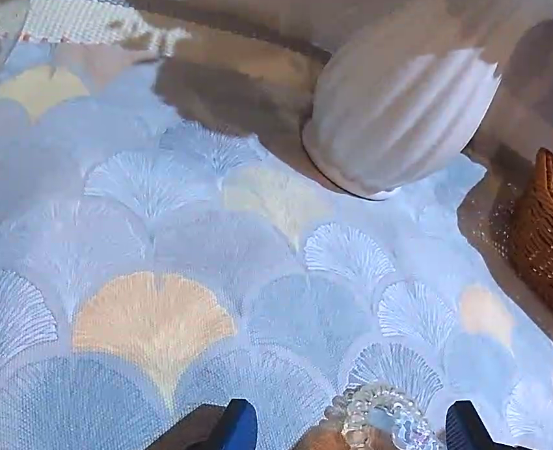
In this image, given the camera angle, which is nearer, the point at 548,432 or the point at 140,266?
the point at 140,266

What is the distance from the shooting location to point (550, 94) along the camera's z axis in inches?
14.08

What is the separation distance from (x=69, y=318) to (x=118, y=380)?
0.091 ft

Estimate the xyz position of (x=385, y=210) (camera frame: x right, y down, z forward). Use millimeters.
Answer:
(67, -10, 243)

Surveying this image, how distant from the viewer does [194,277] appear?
0.507 ft

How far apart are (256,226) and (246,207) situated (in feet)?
0.04

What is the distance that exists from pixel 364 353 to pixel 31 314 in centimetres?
13.4

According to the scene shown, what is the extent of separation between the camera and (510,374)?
0.19 metres

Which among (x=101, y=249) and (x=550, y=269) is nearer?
(x=101, y=249)

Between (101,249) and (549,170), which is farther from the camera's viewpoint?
(549,170)

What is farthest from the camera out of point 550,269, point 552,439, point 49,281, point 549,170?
point 549,170

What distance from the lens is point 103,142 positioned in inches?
7.10

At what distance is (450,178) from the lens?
1.015ft

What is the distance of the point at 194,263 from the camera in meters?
0.16

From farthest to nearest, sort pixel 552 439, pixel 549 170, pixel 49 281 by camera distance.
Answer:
pixel 549 170 > pixel 552 439 > pixel 49 281

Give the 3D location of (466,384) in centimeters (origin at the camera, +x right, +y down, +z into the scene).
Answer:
(9.5, 7.9, 17.4)

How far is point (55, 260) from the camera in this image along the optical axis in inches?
5.27

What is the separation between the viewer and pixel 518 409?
0.18m

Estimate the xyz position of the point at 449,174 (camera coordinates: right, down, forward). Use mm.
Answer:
(141, -46, 311)

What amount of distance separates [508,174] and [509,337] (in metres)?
0.25

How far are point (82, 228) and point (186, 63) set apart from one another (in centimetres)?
13.7

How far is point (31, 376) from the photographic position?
10.4cm
